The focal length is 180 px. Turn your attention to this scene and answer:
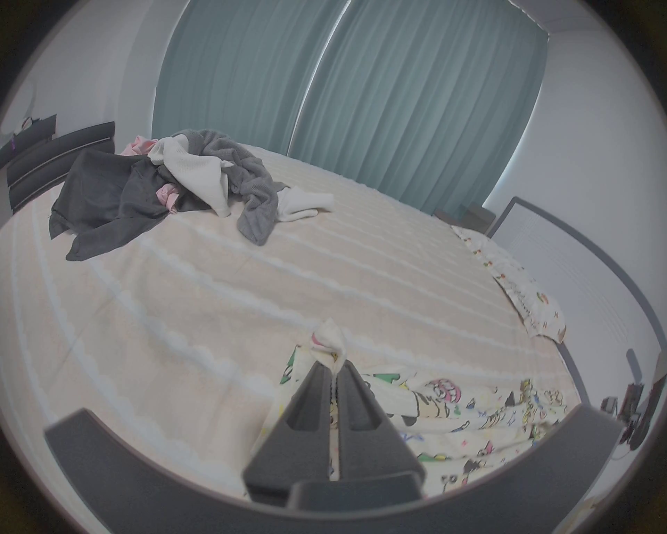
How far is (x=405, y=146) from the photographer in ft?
3.623

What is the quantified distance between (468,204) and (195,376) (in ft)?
6.162

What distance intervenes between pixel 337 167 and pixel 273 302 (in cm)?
132.2

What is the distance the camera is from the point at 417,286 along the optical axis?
0.326 metres

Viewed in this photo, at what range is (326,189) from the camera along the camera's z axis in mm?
650

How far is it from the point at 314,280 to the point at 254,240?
11.4 centimetres

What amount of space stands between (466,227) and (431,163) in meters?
0.601

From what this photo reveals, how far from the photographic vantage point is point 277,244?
28.0 centimetres

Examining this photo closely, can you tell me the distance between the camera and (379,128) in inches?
41.52

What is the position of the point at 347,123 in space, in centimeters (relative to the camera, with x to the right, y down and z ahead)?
(10.7, -101.1, 106.1)

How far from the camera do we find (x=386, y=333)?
21.3 cm

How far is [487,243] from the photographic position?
71.5 cm

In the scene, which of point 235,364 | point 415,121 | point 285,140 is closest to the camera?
point 235,364

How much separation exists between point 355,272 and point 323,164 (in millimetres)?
1240

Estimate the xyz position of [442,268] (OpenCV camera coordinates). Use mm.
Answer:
(299, 4, 444)

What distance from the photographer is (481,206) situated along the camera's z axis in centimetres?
119.6

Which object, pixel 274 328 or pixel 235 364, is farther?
pixel 274 328

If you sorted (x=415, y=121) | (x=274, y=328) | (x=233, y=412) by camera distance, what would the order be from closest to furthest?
(x=233, y=412) → (x=274, y=328) → (x=415, y=121)

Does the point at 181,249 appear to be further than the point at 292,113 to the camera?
No

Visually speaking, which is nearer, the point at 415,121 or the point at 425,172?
the point at 415,121

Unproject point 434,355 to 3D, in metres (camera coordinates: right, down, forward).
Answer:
(0.136, 0.118, 0.207)

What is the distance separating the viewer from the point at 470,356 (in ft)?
0.733

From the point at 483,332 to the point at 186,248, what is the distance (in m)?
0.535
